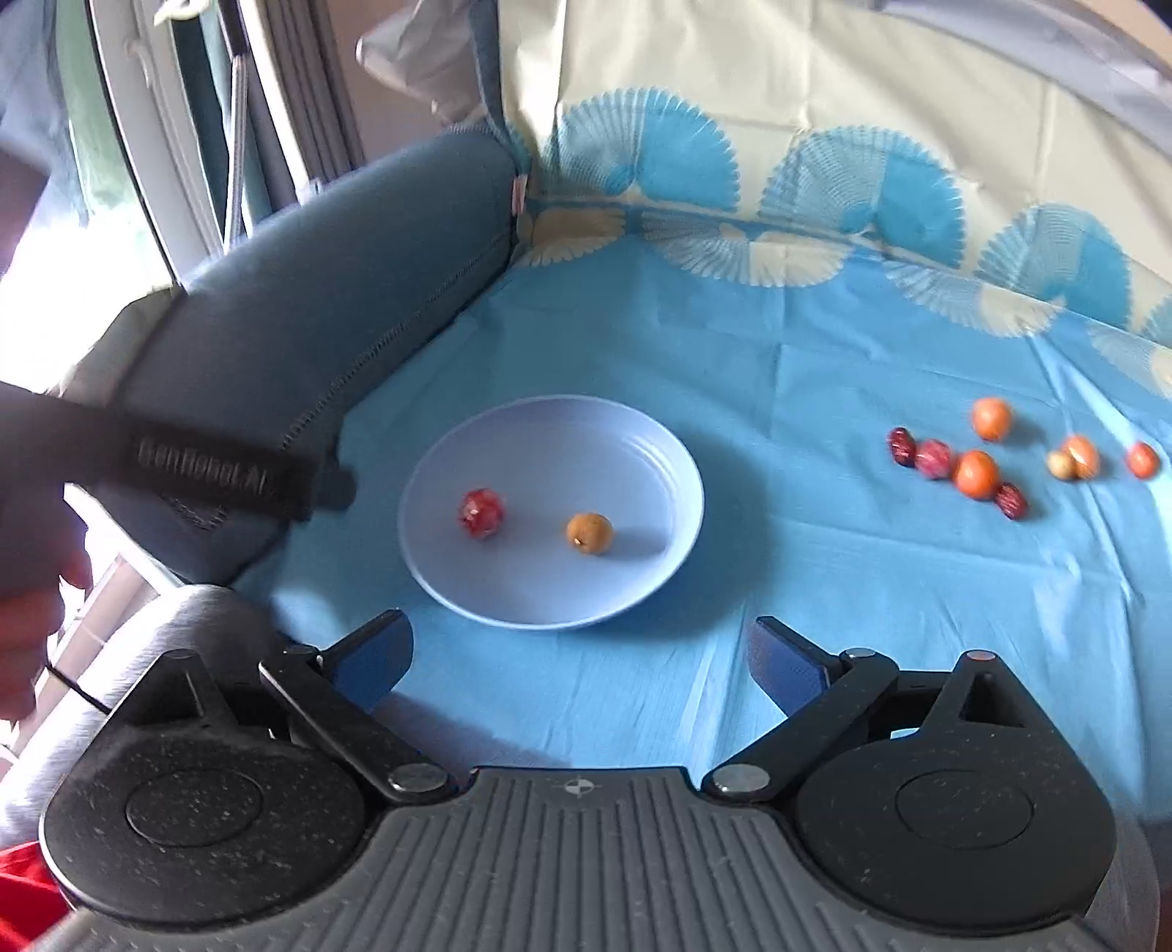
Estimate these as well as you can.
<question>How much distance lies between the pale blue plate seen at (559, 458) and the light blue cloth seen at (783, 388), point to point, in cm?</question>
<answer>Roughly 20.4 cm</answer>
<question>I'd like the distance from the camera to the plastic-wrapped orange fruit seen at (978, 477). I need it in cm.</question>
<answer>Roughly 32.8 cm</answer>
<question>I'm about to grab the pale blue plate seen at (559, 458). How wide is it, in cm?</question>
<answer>Roughly 19.3 cm</answer>
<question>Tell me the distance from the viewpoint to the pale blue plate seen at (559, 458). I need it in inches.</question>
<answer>Roughly 15.5 in</answer>
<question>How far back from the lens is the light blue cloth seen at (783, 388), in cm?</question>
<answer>Roughly 44.2 cm</answer>
